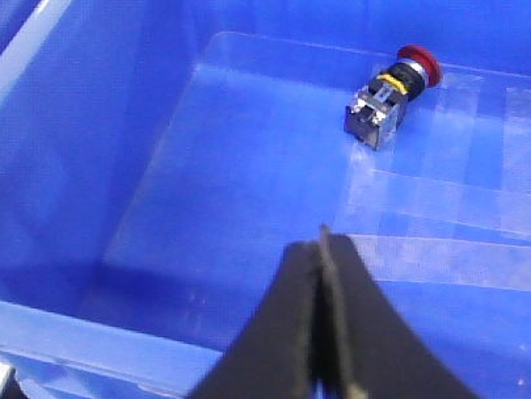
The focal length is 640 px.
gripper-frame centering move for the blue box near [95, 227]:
left by 5in / down by 5in
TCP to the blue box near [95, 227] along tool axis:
10in
